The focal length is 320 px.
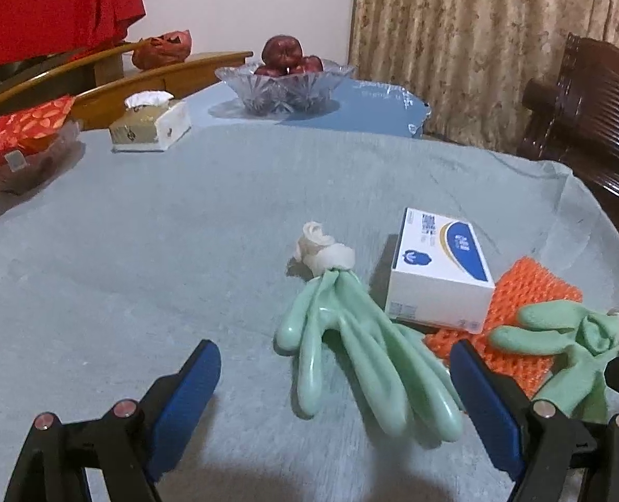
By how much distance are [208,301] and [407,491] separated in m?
0.167

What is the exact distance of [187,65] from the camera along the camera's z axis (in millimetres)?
1054

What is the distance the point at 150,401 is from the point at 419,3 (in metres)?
2.416

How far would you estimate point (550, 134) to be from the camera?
95.1 centimetres

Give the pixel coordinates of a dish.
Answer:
(20, 143)

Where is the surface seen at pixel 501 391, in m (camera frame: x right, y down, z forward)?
(0.053, 0.039, 0.072)

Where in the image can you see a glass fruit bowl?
[286, 86]

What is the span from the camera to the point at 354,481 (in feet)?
0.391

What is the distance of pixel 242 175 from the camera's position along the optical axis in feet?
1.147

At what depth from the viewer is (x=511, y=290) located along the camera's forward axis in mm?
177

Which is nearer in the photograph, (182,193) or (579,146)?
(182,193)

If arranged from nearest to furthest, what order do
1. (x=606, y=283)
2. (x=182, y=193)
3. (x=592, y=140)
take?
(x=606, y=283) < (x=182, y=193) < (x=592, y=140)

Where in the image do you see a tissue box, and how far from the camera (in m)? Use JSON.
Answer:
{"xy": [151, 122], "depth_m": 0.405}

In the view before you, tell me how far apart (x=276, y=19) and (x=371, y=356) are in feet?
6.920

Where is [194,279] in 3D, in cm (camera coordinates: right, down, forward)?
(-8.5, 2.0, 22.5)

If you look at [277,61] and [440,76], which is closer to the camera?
[277,61]

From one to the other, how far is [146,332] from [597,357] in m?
0.293

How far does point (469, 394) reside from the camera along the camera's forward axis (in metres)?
0.086

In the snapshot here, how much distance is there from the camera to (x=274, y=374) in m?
0.167

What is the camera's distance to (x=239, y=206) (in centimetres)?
30.1
